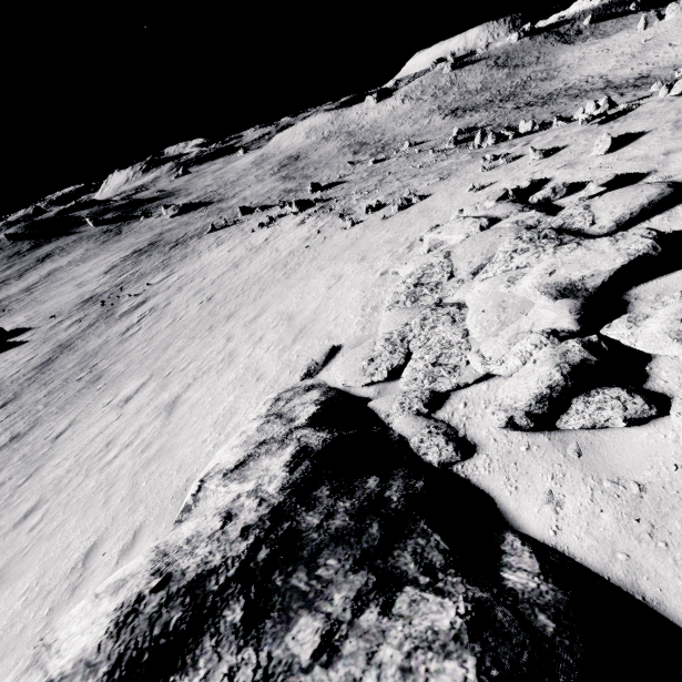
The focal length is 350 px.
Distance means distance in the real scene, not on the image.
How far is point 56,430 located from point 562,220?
16.5m

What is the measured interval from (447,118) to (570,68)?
84.1 feet

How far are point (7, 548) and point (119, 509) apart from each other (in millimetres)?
3622

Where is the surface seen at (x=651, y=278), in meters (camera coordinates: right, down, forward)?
(3.69, -0.74, 4.25)

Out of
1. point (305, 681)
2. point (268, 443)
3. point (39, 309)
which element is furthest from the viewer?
point (39, 309)

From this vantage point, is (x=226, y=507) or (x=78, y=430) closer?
(x=226, y=507)

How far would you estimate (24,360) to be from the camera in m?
22.6

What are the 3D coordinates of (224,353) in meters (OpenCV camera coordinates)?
(-3.75, 0.38, 11.37)

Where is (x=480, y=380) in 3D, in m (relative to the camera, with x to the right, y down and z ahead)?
(1.80, 0.51, 4.59)

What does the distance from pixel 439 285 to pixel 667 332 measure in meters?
3.75

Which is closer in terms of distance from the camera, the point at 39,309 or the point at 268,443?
the point at 268,443

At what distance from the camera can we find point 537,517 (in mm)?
3041

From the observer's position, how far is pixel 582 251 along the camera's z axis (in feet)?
15.2

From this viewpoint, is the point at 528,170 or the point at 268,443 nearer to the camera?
the point at 268,443

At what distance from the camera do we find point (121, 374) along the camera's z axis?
14.8 meters

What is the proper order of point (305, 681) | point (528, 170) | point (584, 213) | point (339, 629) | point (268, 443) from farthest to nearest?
point (528, 170)
point (584, 213)
point (268, 443)
point (339, 629)
point (305, 681)

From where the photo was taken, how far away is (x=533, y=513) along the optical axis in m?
3.08

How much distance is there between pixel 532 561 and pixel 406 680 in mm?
1305

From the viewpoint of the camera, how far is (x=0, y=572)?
767 centimetres

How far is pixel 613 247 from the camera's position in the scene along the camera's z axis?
173 inches

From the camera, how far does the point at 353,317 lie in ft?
27.4

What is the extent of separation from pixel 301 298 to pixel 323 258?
331 centimetres

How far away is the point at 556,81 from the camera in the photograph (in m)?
62.7
